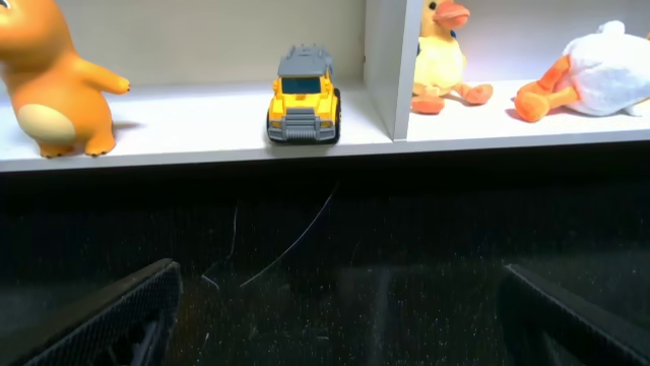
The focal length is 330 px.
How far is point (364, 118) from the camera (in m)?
0.340
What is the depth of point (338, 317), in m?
0.261
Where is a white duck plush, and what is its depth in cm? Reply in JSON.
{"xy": [594, 81], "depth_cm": 29.4}
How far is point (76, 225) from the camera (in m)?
0.365
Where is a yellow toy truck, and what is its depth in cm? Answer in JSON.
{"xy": [303, 117], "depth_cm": 26.5}
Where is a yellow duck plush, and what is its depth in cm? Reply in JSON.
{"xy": [441, 61], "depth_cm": 34.0}
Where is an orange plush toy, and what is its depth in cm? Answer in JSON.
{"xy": [57, 82], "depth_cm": 25.2}
